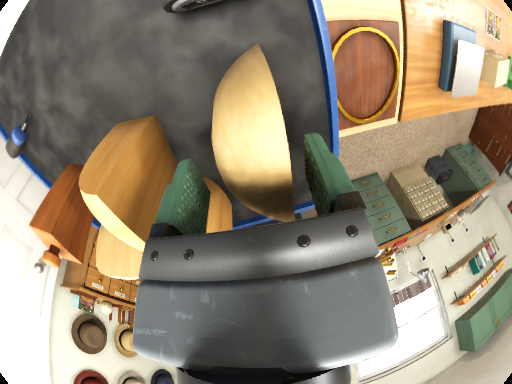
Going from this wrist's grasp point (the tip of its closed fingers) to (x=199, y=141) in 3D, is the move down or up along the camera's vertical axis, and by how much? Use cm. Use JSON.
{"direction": "up", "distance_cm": 3.9}

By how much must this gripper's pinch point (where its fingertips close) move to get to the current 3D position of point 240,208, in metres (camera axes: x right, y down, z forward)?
(-0.022, 0.045, 0.174)

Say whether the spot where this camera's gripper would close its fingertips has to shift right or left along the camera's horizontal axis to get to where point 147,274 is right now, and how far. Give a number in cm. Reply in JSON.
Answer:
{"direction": "left", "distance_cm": 4.2}

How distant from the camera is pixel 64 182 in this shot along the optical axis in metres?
0.157

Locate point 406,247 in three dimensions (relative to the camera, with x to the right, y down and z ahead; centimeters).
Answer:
(159.8, 58.9, 149.7)

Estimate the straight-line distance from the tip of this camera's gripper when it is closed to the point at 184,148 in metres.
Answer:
0.114

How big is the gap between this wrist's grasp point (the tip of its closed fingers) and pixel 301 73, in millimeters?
110

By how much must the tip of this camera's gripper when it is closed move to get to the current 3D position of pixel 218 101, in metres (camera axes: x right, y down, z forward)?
(-0.024, -0.049, -0.004)

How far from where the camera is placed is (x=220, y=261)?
63 mm

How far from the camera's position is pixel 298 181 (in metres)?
0.272

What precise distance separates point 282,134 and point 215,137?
0.173ft

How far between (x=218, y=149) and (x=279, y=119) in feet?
0.155

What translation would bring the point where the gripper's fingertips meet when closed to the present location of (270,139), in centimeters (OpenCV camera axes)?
(1.0, -0.6, -4.7)

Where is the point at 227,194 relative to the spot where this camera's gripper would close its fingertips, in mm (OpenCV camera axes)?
(-39, 22, 144)

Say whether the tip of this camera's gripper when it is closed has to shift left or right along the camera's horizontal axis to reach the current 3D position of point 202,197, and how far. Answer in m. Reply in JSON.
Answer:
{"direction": "left", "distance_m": 0.034}

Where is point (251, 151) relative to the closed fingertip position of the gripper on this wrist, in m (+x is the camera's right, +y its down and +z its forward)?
(0.001, -0.002, -0.040)

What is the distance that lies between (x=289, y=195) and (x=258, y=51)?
10.4 centimetres

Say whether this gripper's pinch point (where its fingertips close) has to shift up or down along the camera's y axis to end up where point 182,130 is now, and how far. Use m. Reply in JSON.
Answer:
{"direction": "up", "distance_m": 0.049}

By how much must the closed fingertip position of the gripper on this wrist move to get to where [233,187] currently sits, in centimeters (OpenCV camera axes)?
(-1.1, 1.5, -1.6)

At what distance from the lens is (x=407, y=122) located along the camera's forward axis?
1.271 m
